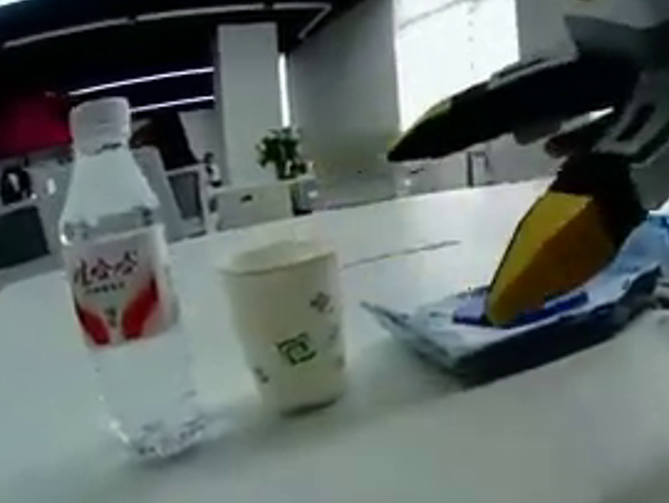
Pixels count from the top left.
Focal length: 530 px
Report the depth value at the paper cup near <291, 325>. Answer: About 26.7 cm.
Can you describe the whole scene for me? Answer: A clear plastic bottle with a red and white label, a paper cup and a blue and white packet sit on a white table. A black and yellow gripper reaches in from the right, with one finger at the packet. Behind the table is a blurry indoor space with a plant, a white pillar and bright windows.
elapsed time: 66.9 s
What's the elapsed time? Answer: 66.9 s
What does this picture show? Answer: A black and yellow gripper at a blue and white packet on a white table, next to a paper cup and a clear bottle.
